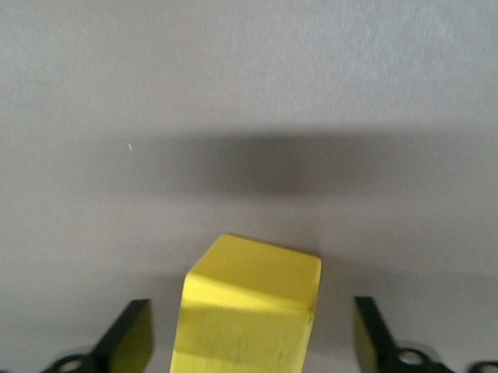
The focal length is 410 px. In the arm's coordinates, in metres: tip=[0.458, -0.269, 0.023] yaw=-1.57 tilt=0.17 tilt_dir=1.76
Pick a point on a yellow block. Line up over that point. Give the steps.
Yellow block: at (245, 327)
Spot straight below the gripper: (252, 310)
Error right in the image ~ 0.000 m
Error up in the image ~ 0.000 m
Image right, in the arm's axes = (cos(yaw), sin(yaw)) = (cos(-1.57), sin(-1.57)) = (0.001, -1.000)
Image up, in the arm's axes = (-sin(yaw), cos(yaw)) = (1.000, 0.001)
Move = error right * image right + error up * image up = 0.000 * (0.001, -1.000) + 0.000 * (1.000, 0.001) = (0.000, 0.000) m
Target = tip + move = (0.458, -0.269) + (0.000, 0.000) = (0.458, -0.269) m
Length of the move = sqrt(0.000**2 + 0.000**2) = 0.000 m
Lined up before moving (within 0.02 m)? 0.000 < 0.02, so yes
